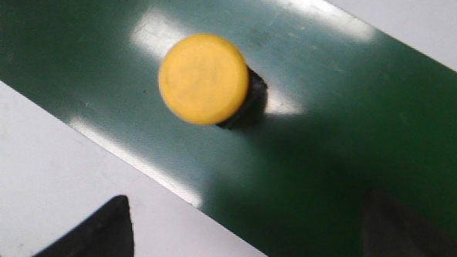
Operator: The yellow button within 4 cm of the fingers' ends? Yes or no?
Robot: No
